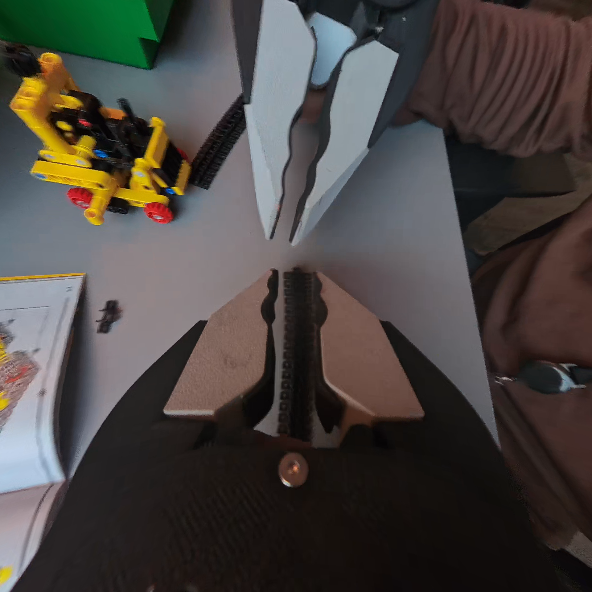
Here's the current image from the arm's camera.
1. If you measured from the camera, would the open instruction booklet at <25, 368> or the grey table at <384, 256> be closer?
The open instruction booklet.
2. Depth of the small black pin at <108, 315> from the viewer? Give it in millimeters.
Approximately 157mm.
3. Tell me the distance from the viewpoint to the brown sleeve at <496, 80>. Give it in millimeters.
Approximately 214mm.
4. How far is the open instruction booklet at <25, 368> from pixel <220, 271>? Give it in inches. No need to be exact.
Approximately 5in.
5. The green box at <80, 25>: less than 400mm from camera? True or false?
True.
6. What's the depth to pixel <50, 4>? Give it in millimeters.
Approximately 178mm.
